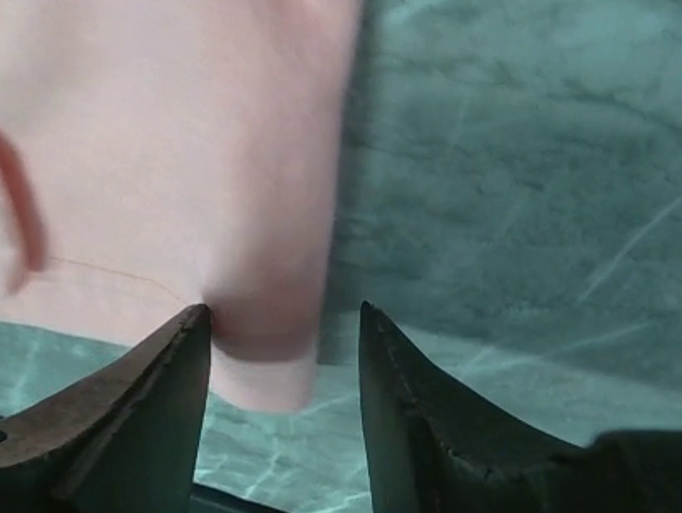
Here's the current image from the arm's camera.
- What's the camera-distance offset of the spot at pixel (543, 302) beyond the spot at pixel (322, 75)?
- 0.028 meters.
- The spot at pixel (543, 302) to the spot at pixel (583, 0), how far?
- 0.064 meters.
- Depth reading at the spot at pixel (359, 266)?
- 0.150 meters.
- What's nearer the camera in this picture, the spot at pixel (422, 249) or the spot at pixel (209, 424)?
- The spot at pixel (422, 249).
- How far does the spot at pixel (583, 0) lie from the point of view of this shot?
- 0.106 meters.
